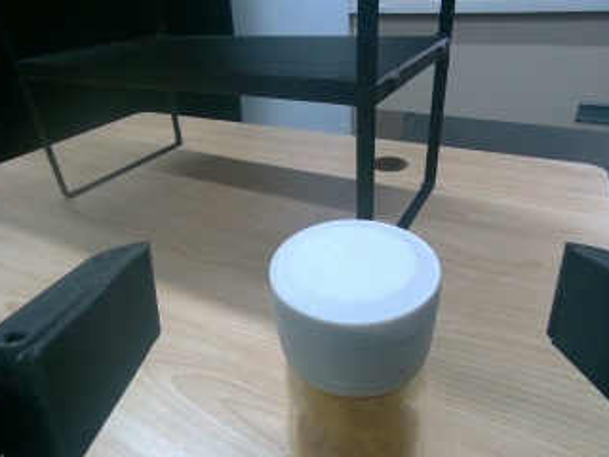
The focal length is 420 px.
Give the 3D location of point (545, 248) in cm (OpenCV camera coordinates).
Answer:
(27.5, 2.3, 46.3)

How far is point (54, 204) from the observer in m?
0.648

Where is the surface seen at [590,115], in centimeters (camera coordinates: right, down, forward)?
(102.5, -40.5, 144.4)

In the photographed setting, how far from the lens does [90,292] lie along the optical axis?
0.072 m

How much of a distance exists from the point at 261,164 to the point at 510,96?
1.233m

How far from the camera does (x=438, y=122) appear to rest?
0.568m

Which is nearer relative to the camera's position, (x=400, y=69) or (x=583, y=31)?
(x=400, y=69)

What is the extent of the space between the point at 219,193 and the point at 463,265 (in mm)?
375

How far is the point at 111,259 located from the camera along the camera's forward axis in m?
0.083

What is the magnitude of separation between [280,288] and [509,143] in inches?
73.77

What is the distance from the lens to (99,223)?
1.923 feet

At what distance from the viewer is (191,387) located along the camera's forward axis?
33.6 cm

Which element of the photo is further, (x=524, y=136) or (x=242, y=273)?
(x=524, y=136)

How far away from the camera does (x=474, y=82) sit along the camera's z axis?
1.568 metres

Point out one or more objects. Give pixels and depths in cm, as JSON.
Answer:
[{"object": "jar", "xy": [354, 334], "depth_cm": 12.2}]

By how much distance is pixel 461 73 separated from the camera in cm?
157.2

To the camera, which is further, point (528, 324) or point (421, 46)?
point (421, 46)

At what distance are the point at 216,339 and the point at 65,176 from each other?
53.8 cm
